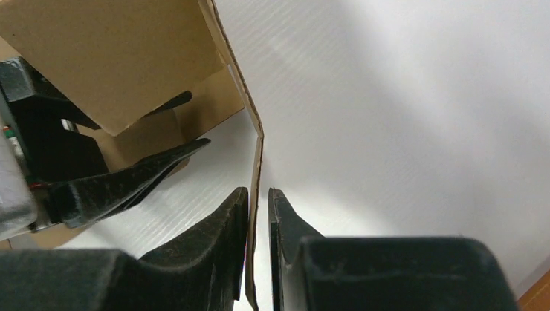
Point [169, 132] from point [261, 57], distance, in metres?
0.104 m.

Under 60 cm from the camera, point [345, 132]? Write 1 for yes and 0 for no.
1

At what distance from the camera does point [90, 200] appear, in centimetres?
16.4 cm.

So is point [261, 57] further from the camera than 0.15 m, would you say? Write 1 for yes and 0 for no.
1

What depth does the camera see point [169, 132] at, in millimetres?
283 mm.

